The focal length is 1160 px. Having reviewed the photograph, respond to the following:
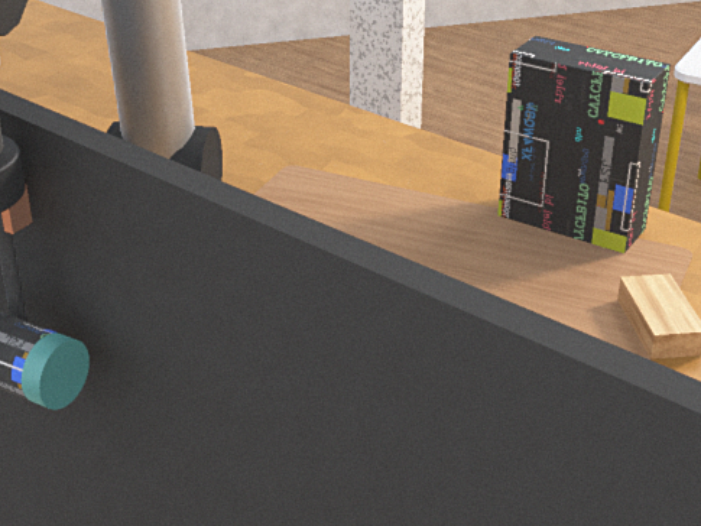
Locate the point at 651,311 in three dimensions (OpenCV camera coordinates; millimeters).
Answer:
(299, 48, 1157)

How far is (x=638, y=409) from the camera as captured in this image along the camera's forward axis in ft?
1.614

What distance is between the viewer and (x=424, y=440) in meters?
0.592

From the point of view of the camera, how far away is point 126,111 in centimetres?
106.8

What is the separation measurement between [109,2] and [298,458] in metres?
0.507

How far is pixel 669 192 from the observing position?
9.405 feet

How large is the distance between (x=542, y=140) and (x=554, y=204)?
0.078 metres

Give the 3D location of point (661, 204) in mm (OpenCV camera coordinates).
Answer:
(773, -146, 2888)

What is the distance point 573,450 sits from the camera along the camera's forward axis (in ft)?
1.727

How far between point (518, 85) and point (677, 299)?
0.968 ft

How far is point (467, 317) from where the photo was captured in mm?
535

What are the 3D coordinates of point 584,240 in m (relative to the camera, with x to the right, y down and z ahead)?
(0.268, -0.026, 1.326)

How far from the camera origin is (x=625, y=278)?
3.967 ft

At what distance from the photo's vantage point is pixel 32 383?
0.715 m

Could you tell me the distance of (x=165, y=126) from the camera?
1.071 metres
